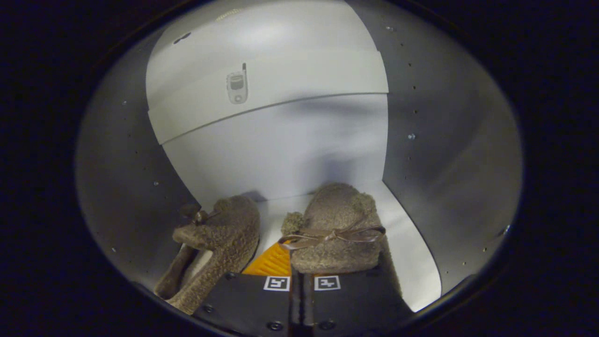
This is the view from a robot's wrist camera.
What's the z-distance of point (273,122) from the camera (cm)? Digits only.
16.4

Point (374,90) and point (226,153): which is further from the camera?
point (226,153)

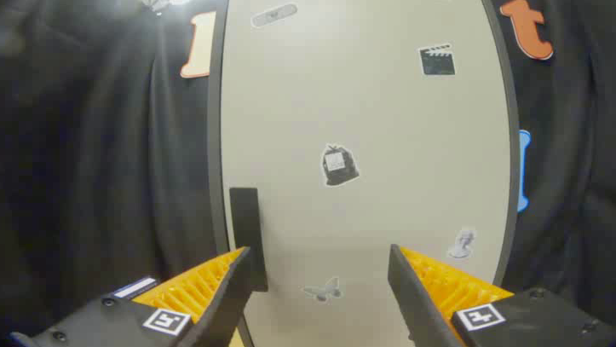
What's the z-distance of point (475,231) from the camera (cm)? Digits only.
27.7

Point (321,19) and point (105,147): which is further from the camera?
point (105,147)

